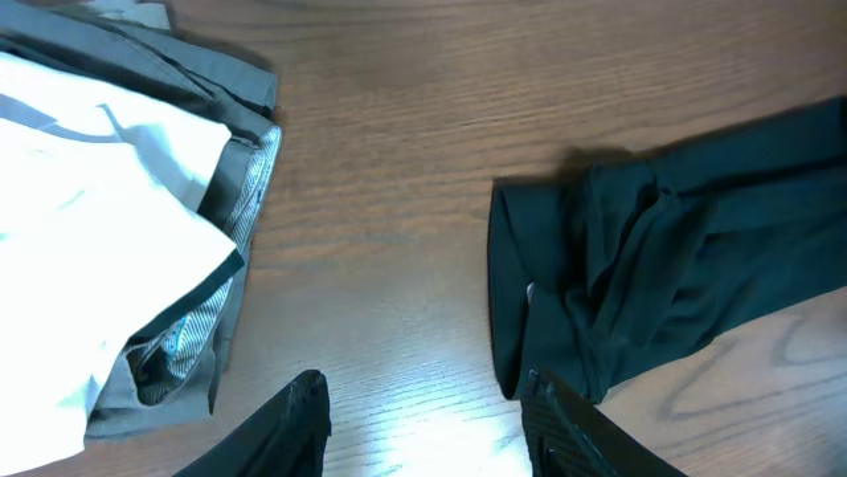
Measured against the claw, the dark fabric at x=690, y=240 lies right.
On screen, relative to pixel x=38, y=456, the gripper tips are higher.
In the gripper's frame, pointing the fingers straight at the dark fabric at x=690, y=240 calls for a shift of 22.9 cm to the right and 9.3 cm down.
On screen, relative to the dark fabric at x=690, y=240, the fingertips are lower.
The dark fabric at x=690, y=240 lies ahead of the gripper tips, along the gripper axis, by 26.3 cm.
